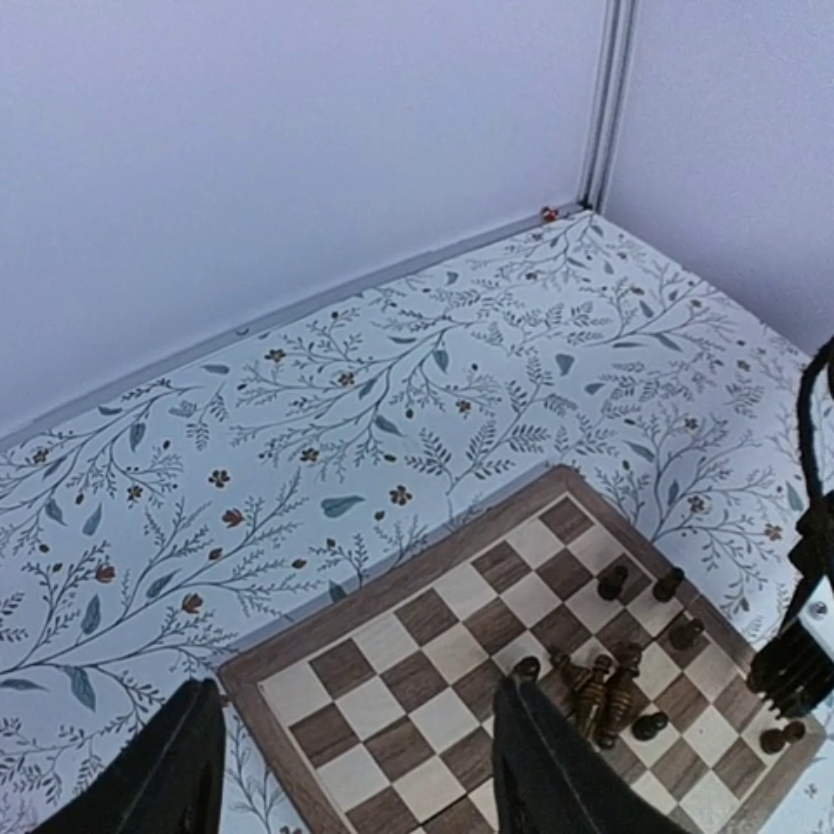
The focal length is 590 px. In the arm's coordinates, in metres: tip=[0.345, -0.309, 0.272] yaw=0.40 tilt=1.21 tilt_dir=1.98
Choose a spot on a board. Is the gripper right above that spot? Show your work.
Board: at (364, 704)
Where the gripper would land: (362, 815)
Gap right in the image ≈ 0.001 m
Gap up in the image ≈ 0.066 m
Image right, in the arm's axes = (cos(yaw), sin(yaw)) = (cos(0.40), sin(0.40)) = (0.921, 0.389)
Image up, in the arm's axes = (-sin(yaw), cos(yaw)) = (-0.389, 0.921)
Move = gap right * image right + gap up * image up = 0.001 * (0.921, 0.389) + 0.066 * (-0.389, 0.921) = (-0.025, 0.061) m
Goal = tip + move = (0.345, -0.309) + (-0.025, 0.061) = (0.320, -0.248) m
Distance to move = sqrt((-0.025)^2 + 0.061^2) = 0.066 m
Lined up (within 0.02 m)? 0.066 >= 0.02, so no
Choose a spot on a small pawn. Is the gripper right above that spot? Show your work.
Small pawn: at (610, 586)
Where the gripper would land: (362, 815)
Gap right in the image ≈ 0.159 m
Gap up in the image ≈ 0.128 m
Image right, in the arm's axes = (cos(yaw), sin(yaw)) = (cos(0.40), sin(0.40)) = (0.921, 0.389)
Image up, in the arm's axes = (-sin(yaw), cos(yaw)) = (-0.389, 0.921)
Move = gap right * image right + gap up * image up = 0.159 * (0.921, 0.389) + 0.128 * (-0.389, 0.921) = (0.097, 0.180) m
Goal = tip + move = (0.345, -0.309) + (0.097, 0.180) = (0.442, -0.129) m
Distance to move = sqrt(0.097^2 + 0.180^2) = 0.204 m
Lined up (within 0.02 m)? 0.204 >= 0.02, so no
